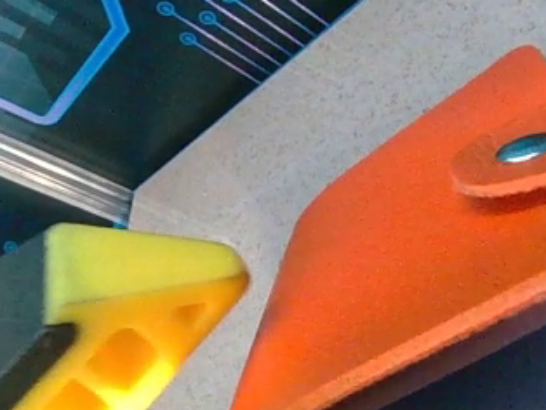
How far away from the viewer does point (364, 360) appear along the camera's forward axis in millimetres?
83

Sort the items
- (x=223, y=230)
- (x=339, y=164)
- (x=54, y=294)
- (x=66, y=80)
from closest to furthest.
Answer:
(x=54, y=294)
(x=339, y=164)
(x=223, y=230)
(x=66, y=80)

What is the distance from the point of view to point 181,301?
0.118 metres

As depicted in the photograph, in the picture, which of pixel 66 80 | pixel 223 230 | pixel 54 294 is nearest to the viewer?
pixel 54 294

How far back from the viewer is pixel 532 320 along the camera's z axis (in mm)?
86

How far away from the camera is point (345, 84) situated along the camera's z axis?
0.615 m

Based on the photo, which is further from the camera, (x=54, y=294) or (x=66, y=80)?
(x=66, y=80)

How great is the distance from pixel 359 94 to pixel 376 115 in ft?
0.128

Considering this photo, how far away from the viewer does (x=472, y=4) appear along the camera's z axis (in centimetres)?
51.8

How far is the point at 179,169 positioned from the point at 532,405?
778mm

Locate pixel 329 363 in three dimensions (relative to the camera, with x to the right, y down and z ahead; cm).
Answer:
(0.7, 2.1, 8.7)

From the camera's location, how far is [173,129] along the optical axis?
867 millimetres

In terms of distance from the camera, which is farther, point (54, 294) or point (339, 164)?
point (339, 164)

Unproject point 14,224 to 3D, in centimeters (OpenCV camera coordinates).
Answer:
(-34.7, 2.6, 88.9)

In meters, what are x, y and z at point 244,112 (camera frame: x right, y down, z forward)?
(-0.033, -0.101, 0.759)

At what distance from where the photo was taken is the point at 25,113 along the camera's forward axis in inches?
33.88

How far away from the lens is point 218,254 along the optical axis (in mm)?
127

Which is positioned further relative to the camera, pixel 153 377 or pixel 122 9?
pixel 122 9

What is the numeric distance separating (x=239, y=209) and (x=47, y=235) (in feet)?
1.815

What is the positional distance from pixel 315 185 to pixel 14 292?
47.6 cm

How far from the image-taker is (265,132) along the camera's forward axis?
2.302 feet

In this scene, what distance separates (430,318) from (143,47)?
71.5 centimetres

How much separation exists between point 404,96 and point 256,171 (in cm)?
19.1
